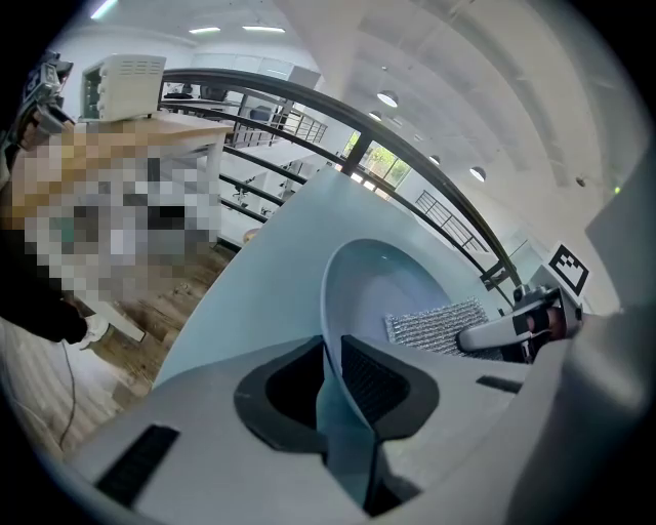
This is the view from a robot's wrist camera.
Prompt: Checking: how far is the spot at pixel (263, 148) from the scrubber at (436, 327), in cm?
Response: About 365.6 centimeters.

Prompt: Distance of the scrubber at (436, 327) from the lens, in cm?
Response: About 14.4 centimeters.

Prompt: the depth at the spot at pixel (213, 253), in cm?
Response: About 92.6 centimeters.

